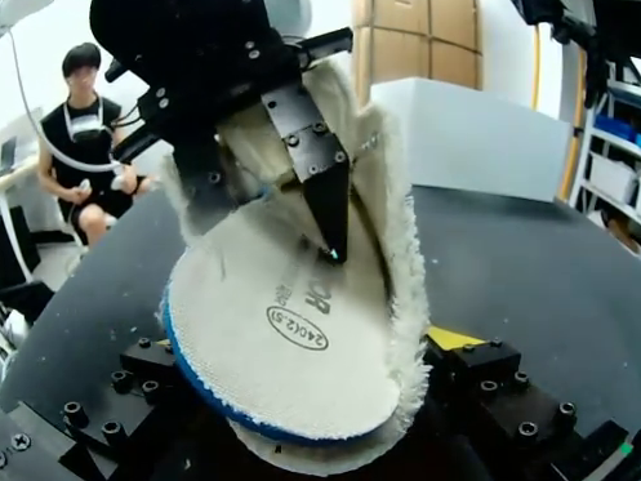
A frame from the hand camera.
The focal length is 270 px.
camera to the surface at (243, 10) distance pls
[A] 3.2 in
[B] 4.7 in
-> A
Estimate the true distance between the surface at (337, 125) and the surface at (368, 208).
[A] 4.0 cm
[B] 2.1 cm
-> A
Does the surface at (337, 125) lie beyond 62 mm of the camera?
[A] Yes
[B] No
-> A
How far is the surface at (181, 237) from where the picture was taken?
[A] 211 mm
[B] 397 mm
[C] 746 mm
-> A
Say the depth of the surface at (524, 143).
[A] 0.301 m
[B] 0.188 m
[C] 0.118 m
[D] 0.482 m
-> A
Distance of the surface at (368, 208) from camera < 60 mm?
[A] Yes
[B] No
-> B
